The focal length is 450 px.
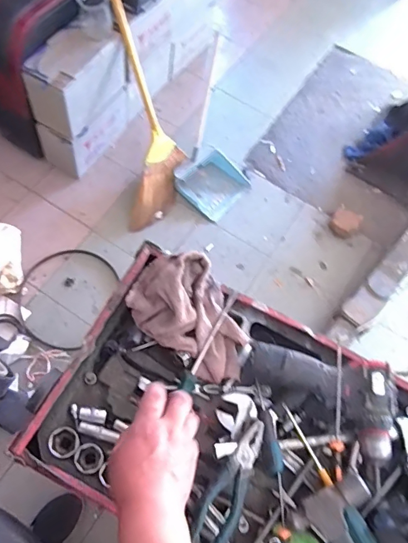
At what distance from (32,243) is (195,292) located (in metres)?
1.104

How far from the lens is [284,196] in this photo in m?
1.809

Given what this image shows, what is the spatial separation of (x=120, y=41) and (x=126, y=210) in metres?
0.564

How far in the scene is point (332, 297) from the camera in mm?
1691

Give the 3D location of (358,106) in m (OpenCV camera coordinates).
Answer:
(0.673, -0.726, 2.097)

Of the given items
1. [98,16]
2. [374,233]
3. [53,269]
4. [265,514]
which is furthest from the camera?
[374,233]

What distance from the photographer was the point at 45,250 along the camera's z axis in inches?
61.67

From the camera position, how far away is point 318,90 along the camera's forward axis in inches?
83.64

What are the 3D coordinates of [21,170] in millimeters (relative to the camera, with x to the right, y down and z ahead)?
(-699, -383, 1666)

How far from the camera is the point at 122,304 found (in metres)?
0.690

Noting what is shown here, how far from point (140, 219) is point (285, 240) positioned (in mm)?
553

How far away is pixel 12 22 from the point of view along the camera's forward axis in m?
1.312

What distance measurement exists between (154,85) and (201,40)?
30.9 cm

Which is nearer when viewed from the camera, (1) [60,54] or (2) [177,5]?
(1) [60,54]

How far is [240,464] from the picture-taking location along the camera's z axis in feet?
1.951

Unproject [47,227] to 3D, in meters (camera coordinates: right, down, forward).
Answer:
(-0.580, -0.163, 1.610)

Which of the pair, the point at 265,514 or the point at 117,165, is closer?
the point at 265,514

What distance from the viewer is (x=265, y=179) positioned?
1.841 metres

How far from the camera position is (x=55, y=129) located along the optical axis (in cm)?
149.8

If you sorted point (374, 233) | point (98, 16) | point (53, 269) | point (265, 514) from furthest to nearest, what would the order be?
point (374, 233)
point (53, 269)
point (98, 16)
point (265, 514)

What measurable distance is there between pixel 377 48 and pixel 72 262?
1751 millimetres

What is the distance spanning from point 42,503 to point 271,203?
1.313 metres

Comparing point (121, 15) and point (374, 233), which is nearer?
point (121, 15)
